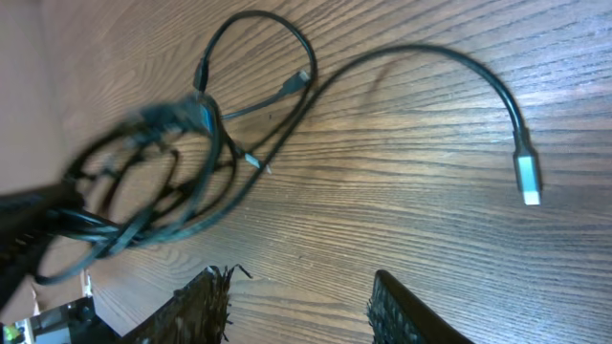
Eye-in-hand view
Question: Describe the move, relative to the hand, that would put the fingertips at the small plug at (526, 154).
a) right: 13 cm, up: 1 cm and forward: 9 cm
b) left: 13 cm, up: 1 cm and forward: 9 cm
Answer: a

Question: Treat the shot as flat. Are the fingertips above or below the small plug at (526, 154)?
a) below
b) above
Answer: a

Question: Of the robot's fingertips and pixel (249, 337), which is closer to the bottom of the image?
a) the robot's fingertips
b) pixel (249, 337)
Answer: b

